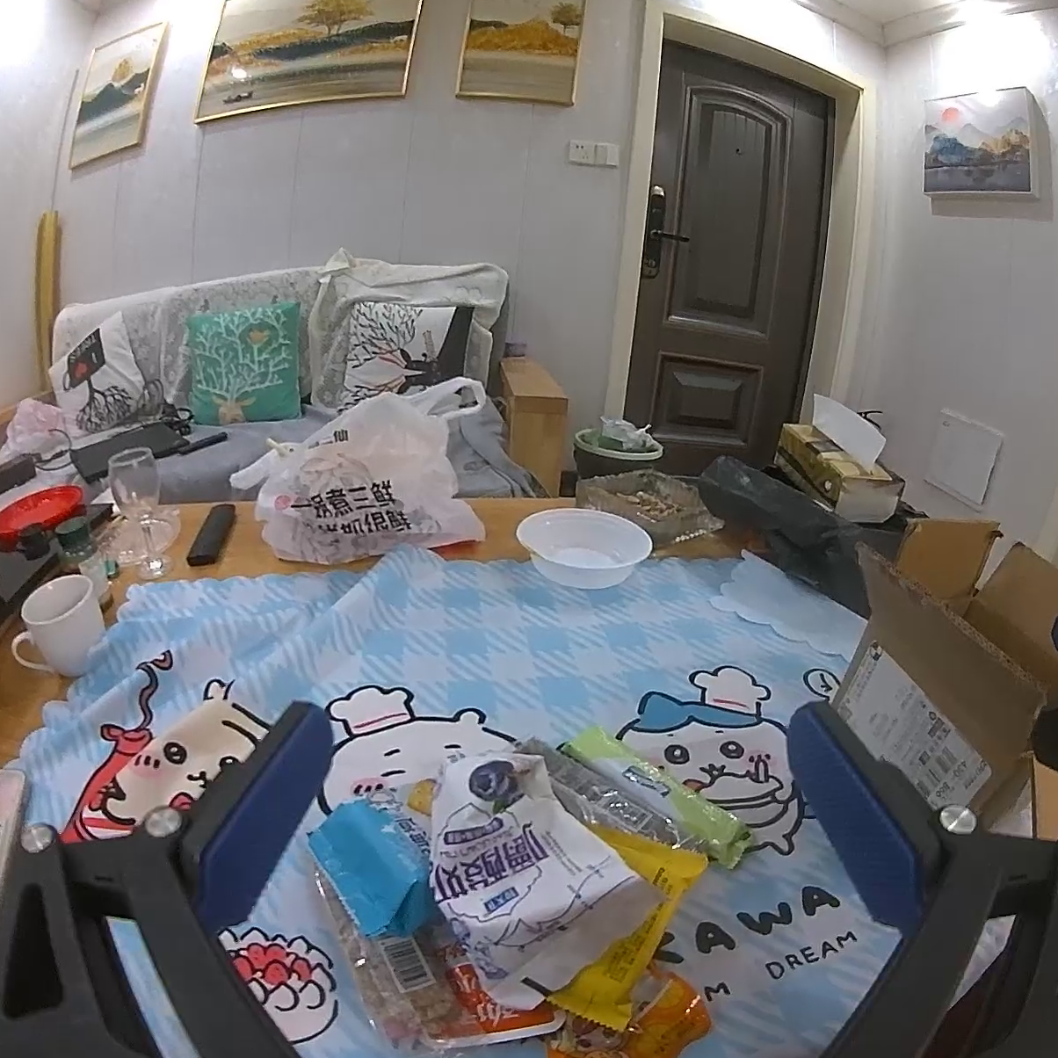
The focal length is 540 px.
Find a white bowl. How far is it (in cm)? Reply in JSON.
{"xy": [582, 547], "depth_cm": 60.8}
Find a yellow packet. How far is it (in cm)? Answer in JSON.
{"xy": [616, 964], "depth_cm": 18.2}
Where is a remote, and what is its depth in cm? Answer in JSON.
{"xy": [211, 532], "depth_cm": 55.6}
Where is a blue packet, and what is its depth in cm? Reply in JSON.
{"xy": [370, 868], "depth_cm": 20.6}
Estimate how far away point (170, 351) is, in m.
1.361
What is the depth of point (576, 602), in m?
0.526
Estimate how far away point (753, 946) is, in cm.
21.9
